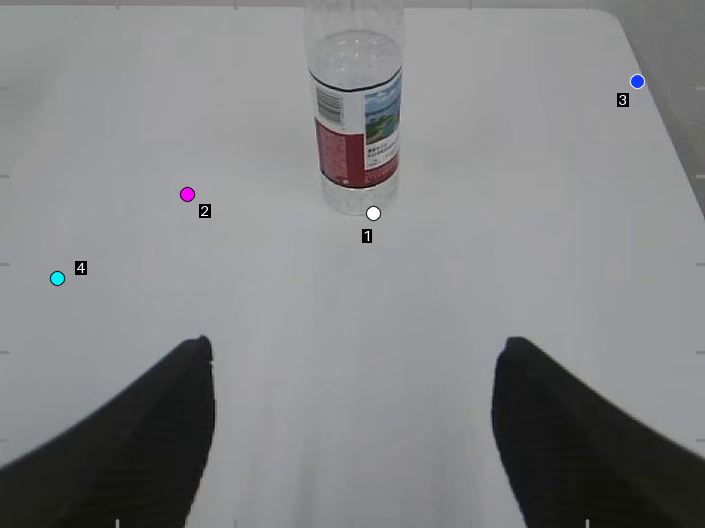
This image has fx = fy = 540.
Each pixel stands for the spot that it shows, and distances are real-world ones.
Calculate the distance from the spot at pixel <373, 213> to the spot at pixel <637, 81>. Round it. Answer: ~30 cm
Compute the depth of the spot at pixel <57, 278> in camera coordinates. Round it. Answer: ~40 cm
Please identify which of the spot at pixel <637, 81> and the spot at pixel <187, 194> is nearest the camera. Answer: The spot at pixel <187, 194>
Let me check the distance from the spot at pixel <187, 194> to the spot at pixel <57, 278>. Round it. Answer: ~11 cm
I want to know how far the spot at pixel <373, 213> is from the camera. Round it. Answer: ~43 cm
